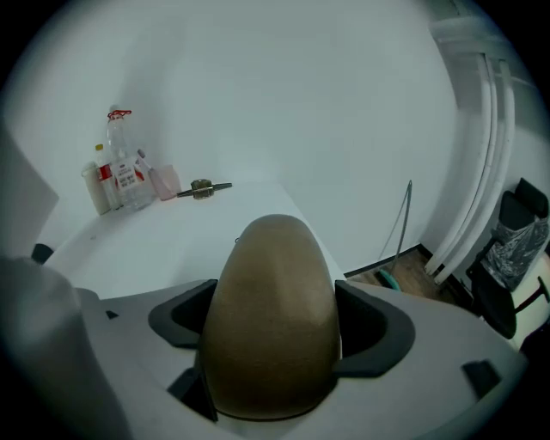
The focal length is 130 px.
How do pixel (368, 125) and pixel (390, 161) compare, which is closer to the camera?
pixel (368, 125)
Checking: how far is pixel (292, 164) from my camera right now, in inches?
approximately 17 inches
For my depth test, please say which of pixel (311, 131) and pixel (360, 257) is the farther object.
pixel (360, 257)
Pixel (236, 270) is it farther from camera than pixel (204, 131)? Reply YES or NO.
NO
